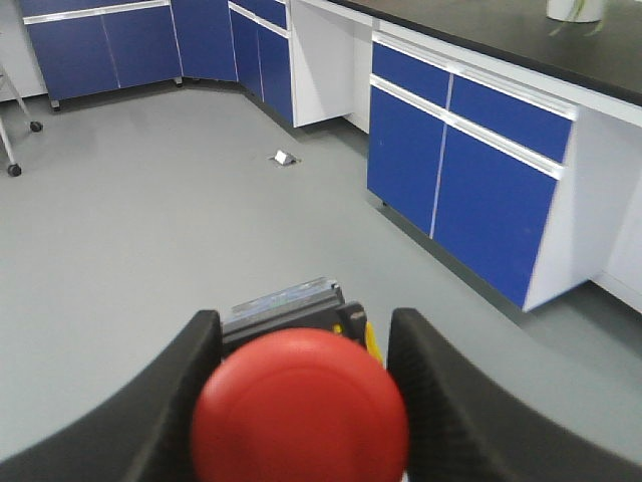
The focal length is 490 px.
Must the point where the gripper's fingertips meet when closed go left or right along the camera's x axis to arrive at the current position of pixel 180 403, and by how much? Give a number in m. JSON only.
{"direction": "left", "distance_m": 0.022}

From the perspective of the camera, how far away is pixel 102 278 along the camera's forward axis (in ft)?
5.469

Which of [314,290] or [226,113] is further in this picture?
[226,113]

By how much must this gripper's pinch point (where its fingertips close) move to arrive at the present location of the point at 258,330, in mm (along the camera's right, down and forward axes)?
(-13, -3, -1)

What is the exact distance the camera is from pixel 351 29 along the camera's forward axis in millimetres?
2330

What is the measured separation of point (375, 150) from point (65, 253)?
46.27 inches

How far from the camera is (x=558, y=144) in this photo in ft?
3.694

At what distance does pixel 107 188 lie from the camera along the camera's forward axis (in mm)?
2156

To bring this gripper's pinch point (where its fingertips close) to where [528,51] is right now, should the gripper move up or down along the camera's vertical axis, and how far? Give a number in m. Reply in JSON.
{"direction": "up", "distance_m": 0.410}

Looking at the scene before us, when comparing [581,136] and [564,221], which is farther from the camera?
[564,221]

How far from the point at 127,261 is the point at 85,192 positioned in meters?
0.583

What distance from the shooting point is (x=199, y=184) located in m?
2.160

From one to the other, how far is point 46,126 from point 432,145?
7.270 ft

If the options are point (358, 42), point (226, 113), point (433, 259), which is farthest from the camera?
point (226, 113)

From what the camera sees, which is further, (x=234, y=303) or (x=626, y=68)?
(x=234, y=303)

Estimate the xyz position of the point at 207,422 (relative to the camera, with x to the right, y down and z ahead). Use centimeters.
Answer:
(-1.6, 3.1, 7.5)

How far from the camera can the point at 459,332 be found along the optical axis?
4.643ft

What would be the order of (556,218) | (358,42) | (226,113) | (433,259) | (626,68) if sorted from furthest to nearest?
(226,113) → (358,42) → (433,259) → (556,218) → (626,68)

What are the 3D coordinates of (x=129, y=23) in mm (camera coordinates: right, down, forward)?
(-1027, -1110, 2845)

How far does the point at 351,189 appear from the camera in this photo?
6.796 feet

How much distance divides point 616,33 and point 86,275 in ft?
5.525

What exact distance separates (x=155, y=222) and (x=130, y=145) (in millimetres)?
763

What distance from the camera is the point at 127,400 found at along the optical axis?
8.0 cm

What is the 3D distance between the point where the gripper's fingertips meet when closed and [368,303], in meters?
1.431

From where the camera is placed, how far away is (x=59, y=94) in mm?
2864

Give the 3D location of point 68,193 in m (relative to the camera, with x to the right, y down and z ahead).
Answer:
(-1.034, -0.108, 2.136)

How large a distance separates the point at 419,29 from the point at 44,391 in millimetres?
1402
